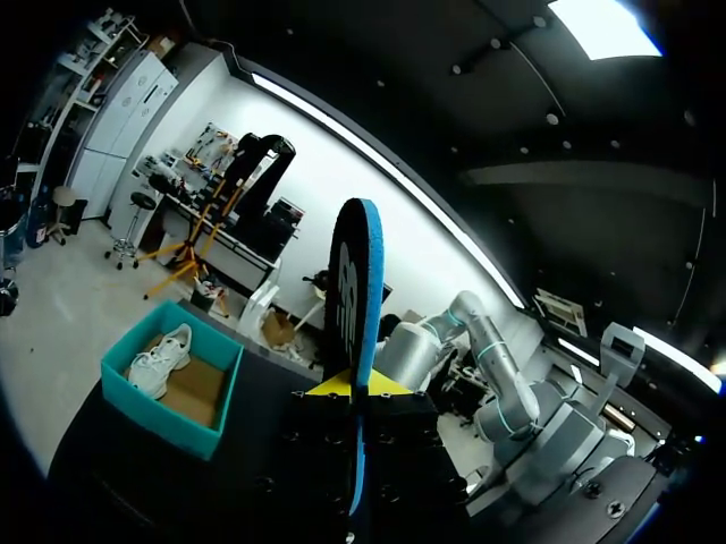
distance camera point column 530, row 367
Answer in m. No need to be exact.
approximately 4.5 m
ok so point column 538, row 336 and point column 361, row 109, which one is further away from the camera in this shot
point column 538, row 336
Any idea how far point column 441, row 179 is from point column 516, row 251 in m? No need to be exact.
approximately 1.9 m
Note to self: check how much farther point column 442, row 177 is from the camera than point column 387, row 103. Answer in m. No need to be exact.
approximately 0.5 m
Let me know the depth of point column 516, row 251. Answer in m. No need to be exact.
approximately 3.5 m
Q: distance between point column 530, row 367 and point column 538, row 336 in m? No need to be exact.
approximately 0.9 m
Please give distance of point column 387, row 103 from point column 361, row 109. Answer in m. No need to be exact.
approximately 0.4 m
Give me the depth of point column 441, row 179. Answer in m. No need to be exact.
approximately 3.0 m
